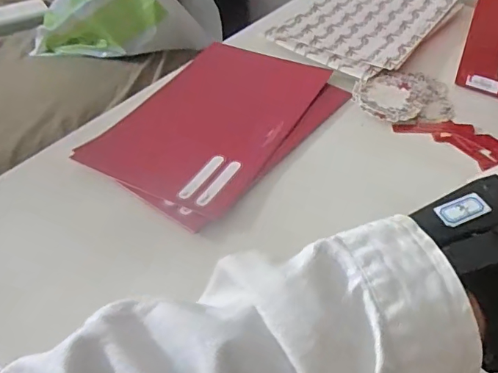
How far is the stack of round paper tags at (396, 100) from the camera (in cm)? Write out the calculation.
Endpoints: (352, 97), (449, 97)
Physical span ≈ 11.3 cm
Apparent span = 449 - 352 = 97 px
Focal length ≈ 470 px
Distance from the camera = focal length · physical span / apparent span = 470 · 11.3 / 97 = 54.8 cm
